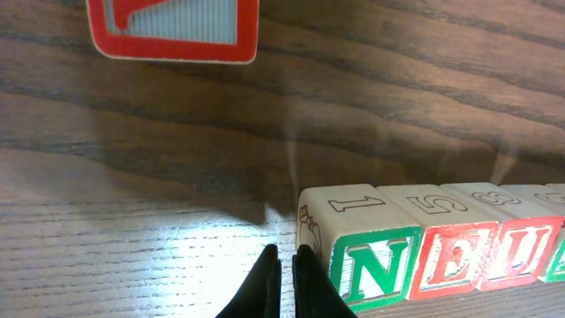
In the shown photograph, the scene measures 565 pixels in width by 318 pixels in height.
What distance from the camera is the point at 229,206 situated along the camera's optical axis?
3.92 inches

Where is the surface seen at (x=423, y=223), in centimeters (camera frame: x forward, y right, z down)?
(8.7, 4.2, 2.0)

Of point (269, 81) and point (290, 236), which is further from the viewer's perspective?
point (290, 236)

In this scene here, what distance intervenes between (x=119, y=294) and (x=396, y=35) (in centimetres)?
13.0

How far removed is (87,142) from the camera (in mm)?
81

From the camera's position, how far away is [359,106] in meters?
0.100

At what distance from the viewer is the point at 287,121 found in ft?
0.312

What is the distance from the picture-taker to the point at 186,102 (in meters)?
0.085

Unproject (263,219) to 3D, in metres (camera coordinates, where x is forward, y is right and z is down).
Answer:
(0.105, -0.008, 0.022)

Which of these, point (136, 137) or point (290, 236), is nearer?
point (136, 137)

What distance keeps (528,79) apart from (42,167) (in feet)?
0.577

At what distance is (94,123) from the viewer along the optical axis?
80 millimetres

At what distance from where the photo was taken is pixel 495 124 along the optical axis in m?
0.120

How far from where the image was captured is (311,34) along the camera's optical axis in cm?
8.8

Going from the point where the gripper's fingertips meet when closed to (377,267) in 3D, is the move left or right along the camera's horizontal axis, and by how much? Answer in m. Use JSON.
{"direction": "right", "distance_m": 0.028}

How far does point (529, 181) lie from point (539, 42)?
0.065 m

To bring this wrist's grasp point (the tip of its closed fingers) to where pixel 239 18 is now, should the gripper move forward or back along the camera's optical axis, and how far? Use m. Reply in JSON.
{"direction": "back", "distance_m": 0.041}

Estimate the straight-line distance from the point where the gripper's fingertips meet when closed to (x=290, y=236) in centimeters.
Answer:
1.6

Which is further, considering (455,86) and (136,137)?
(455,86)

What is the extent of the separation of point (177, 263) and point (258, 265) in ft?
0.133

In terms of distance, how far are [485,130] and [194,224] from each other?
0.122m

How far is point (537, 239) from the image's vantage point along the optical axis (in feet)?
0.333

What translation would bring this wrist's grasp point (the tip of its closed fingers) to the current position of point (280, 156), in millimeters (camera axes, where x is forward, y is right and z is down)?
(3, 0, -35)

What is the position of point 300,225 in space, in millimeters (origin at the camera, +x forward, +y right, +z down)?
(104, 6, 24)

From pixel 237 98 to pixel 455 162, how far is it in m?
0.095
